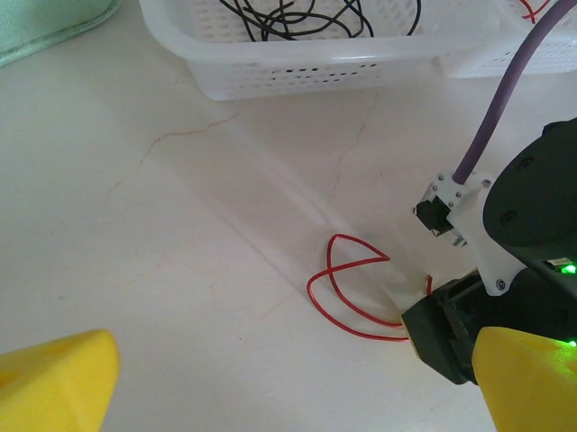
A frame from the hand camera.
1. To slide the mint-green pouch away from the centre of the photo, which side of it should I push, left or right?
right
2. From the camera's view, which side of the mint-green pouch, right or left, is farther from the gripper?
left
